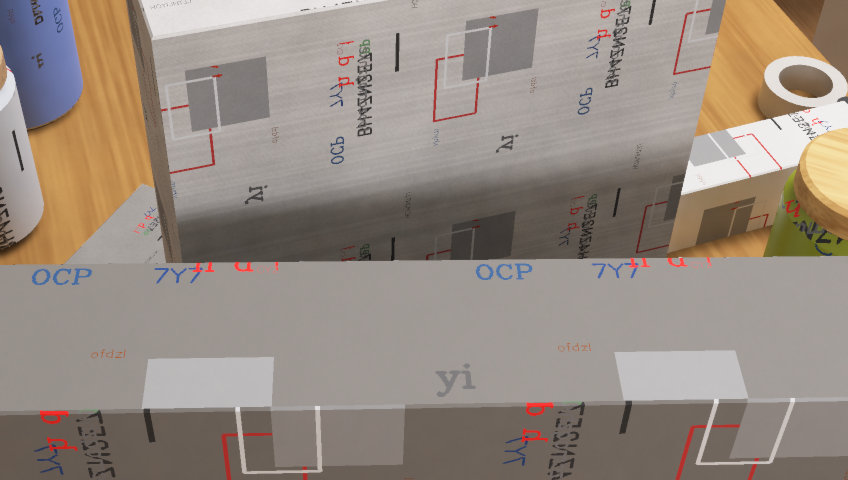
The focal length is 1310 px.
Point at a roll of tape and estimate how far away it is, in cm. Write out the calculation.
Location: (801, 79)
Edge pixels: (759, 92), (839, 73)
Size in the image = √((839 − 759)² + (92 − 73)²) = 82 px
Real size ≈ 5.0 cm
Depth = focal length × real size ÷ size in the image = 1310 × 5.0 ÷ 82 = 79.9 cm
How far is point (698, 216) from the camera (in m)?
0.685
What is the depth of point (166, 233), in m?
0.484
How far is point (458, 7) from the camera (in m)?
0.404
